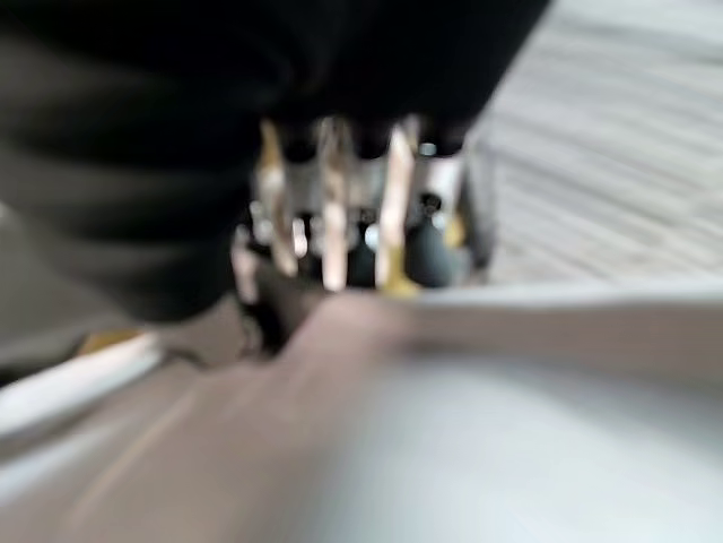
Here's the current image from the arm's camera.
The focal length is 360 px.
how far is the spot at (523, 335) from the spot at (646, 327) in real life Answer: 3.0 cm
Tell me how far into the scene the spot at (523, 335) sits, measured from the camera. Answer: 10.6 cm
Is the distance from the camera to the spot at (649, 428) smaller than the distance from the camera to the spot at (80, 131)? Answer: no
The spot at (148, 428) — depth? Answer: 11.1 cm
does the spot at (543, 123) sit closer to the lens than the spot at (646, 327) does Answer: no
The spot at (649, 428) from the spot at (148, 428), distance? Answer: 13.9 cm
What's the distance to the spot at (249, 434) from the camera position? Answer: 10.5 cm
